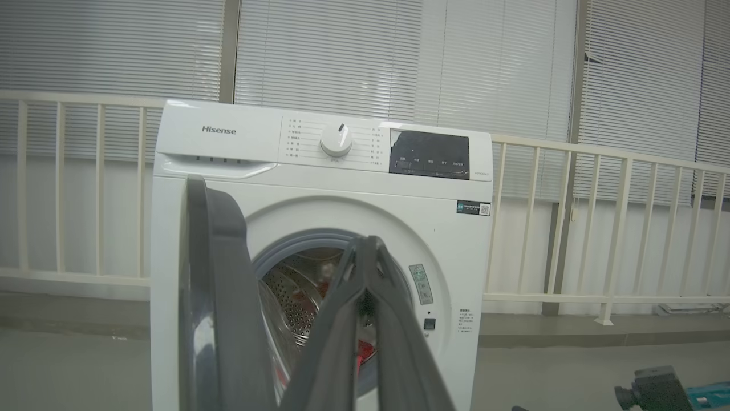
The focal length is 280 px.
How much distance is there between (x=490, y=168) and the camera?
0.506m

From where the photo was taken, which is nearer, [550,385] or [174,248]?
[174,248]

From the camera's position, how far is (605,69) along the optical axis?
1475 millimetres

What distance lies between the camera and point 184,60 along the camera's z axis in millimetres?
1246

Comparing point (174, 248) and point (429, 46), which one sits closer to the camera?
point (174, 248)

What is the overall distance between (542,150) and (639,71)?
77.6cm

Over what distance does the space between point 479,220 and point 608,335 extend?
152.3 centimetres

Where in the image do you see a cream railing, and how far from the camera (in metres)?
(570, 228), 1.535 metres

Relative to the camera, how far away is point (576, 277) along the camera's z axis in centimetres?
157.3

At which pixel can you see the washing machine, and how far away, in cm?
(319,188), 48.2 cm

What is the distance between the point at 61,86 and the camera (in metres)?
1.193

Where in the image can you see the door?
(211, 297)

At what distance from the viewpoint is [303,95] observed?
133.9 cm

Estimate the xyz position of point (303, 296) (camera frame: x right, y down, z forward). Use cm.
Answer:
(-12.3, 15.4, 56.2)

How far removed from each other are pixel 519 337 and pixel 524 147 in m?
0.998

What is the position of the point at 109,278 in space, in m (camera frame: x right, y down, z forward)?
(-1.175, 0.265, 1.240)

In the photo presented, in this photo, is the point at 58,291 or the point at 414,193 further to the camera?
the point at 58,291

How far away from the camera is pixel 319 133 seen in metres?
0.479

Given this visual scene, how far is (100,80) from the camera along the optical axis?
47.74 inches

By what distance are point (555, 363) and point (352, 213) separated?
4.552 ft
